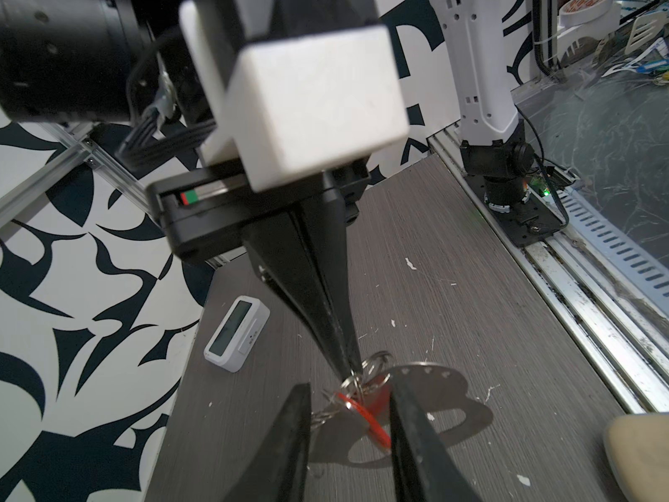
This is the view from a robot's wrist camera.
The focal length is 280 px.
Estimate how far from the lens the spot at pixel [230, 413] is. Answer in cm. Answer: Maybe 53 cm.
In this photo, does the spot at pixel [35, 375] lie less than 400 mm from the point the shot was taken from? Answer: no
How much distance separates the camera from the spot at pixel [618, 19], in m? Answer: The spot at pixel [618, 19] sits about 0.57 m away.
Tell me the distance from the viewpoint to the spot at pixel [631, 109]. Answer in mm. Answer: The depth is 458 mm.
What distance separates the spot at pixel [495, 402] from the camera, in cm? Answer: Around 33 cm.
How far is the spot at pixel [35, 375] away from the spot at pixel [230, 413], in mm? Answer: About 310 mm apart.
